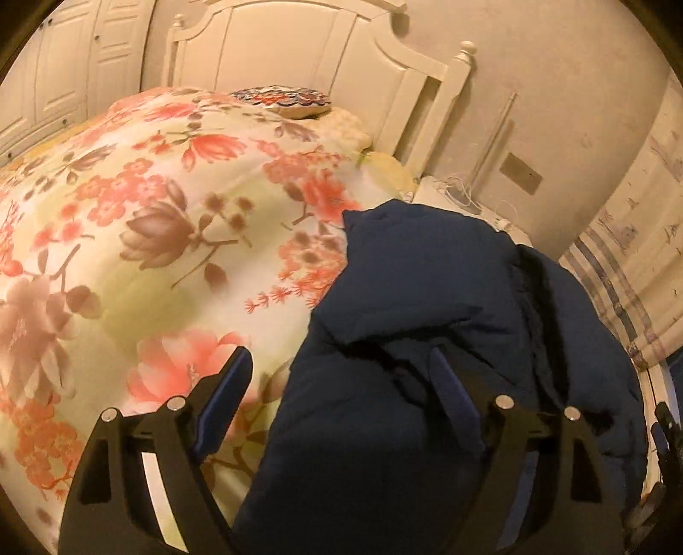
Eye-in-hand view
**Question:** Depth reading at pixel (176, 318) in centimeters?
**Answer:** About 13.4 centimetres.

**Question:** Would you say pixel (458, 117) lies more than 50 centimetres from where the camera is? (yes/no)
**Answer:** Yes.

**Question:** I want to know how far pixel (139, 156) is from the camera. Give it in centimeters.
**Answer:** About 15.2 centimetres.

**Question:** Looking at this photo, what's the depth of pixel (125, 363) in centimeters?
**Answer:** About 10.3 centimetres.

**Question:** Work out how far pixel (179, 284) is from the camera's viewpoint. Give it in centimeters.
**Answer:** About 14.0 centimetres.

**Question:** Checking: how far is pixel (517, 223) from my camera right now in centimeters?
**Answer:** About 89.1 centimetres.

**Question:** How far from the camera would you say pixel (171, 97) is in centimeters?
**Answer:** About 25.2 centimetres.

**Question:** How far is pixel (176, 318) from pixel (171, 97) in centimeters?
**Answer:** About 34.5 centimetres.

